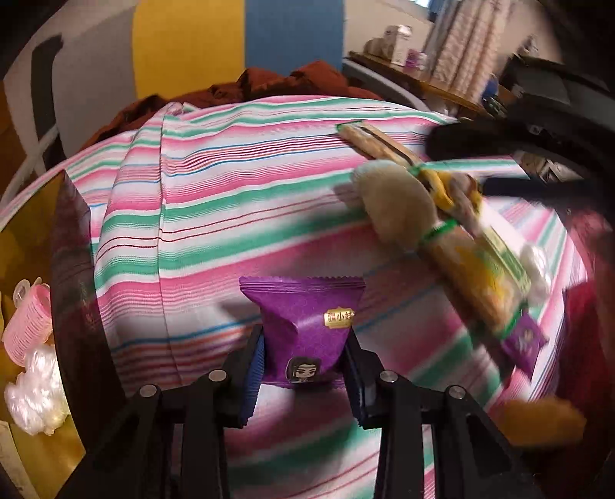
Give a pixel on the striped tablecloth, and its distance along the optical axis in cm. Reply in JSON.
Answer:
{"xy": [215, 215], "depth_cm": 16.4}

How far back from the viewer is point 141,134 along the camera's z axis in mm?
211

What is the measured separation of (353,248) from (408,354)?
81 mm

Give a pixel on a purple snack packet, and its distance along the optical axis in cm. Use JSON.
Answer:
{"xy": [308, 319], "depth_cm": 8.4}

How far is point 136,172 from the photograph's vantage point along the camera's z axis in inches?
6.85

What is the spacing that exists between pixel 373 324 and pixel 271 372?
7.0 centimetres

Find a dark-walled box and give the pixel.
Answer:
(73, 269)

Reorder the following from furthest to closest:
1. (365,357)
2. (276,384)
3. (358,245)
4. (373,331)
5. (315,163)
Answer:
(315,163), (358,245), (373,331), (276,384), (365,357)

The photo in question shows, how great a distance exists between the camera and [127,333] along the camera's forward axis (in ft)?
0.340

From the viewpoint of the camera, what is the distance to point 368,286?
14.9 centimetres

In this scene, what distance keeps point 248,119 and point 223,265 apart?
209mm

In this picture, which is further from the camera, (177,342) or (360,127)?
(360,127)

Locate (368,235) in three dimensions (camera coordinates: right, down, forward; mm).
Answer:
(49, -24, 172)

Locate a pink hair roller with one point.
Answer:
[27, 326]

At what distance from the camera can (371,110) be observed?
12.13 inches

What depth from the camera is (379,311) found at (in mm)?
141

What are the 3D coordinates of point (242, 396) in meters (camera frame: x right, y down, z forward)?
(-0.019, 0.042, 0.066)

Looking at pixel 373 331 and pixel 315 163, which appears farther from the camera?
pixel 315 163

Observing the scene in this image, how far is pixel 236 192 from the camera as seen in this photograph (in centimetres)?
17.8

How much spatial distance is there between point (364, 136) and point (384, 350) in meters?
0.223

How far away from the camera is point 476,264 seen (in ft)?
0.481
